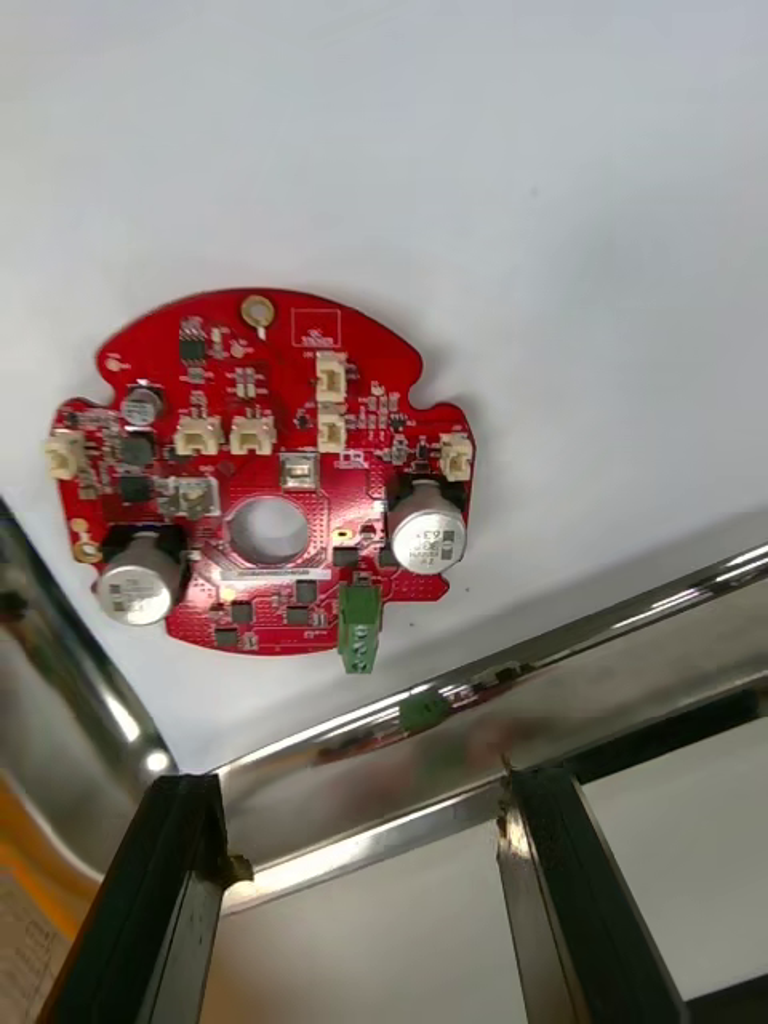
How far does the round red circuit board seen at (x=266, y=471) sit from the metal tray seen at (x=480, y=688)?
(A) 5 cm
(B) 8 cm
(B)
How far is the metal tray seen at (x=480, y=688) from where the picture was taken?
(A) 26 cm
(B) 16 cm
(C) 71 cm
(D) 43 cm
(B)
Would the round red circuit board seen at (x=266, y=471) make it through a 16 cm-wide passage?
(A) No
(B) Yes
(B)
